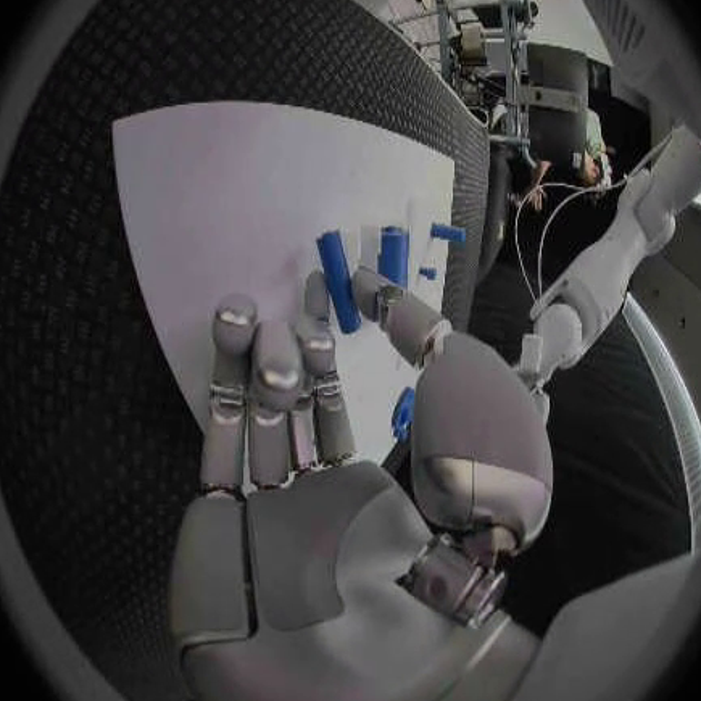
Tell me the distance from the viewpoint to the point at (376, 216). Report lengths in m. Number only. 0.170
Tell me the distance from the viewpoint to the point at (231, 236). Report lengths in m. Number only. 0.094
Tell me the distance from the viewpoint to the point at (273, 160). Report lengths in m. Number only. 0.095
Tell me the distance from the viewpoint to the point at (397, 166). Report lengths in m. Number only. 0.171
